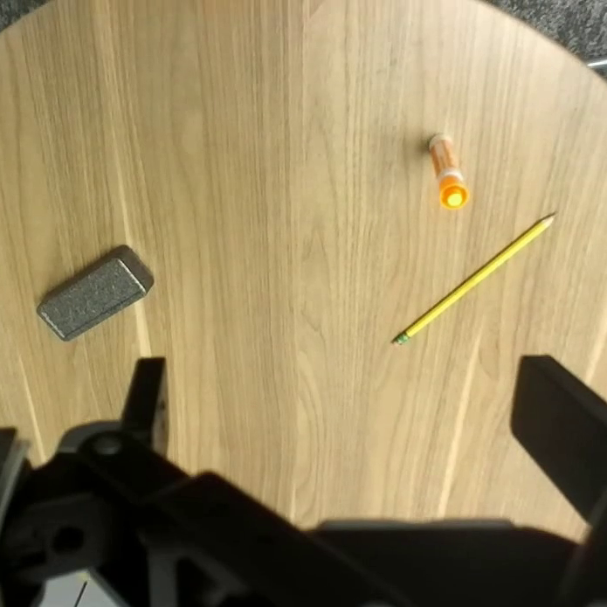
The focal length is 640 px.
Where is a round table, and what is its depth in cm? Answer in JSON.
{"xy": [238, 219], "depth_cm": 61.1}
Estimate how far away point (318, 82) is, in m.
0.530
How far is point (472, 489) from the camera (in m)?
0.722
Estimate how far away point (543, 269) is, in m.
0.572
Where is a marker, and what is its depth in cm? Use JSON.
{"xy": [444, 163], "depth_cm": 50.0}
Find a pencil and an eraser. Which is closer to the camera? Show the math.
Pencil: pixel (474, 279), depth ~ 58.8 cm
Eraser: pixel (96, 293), depth ~ 65.6 cm
Comparison: 58.8 < 65.6
Answer: pencil
